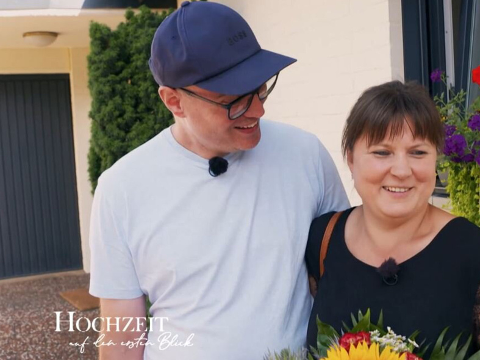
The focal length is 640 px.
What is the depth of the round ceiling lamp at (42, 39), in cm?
687.1
